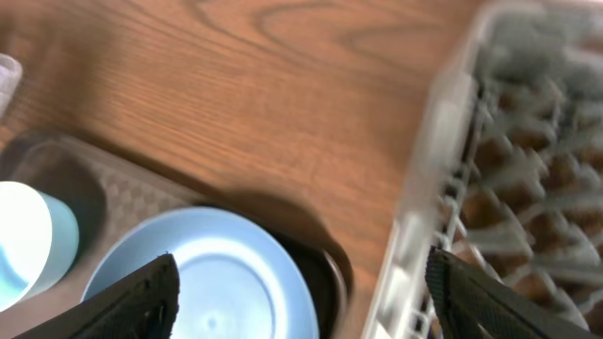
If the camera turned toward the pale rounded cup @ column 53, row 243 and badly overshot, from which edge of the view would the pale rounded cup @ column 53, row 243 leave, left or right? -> right
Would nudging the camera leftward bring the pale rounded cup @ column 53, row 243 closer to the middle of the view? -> yes
